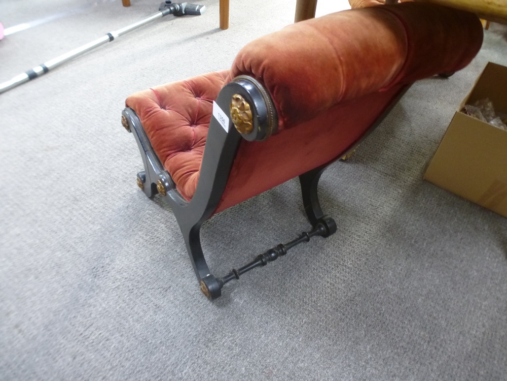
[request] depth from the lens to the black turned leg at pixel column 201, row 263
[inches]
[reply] 50.2 in
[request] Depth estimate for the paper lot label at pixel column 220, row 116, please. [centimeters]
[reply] 82.2 cm
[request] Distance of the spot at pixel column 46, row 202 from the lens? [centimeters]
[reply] 146.3 cm
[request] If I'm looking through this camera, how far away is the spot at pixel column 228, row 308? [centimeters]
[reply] 125.2 cm
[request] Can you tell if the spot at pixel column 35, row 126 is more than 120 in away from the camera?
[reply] No
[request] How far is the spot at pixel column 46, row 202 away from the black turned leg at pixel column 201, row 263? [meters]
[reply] 0.546 m
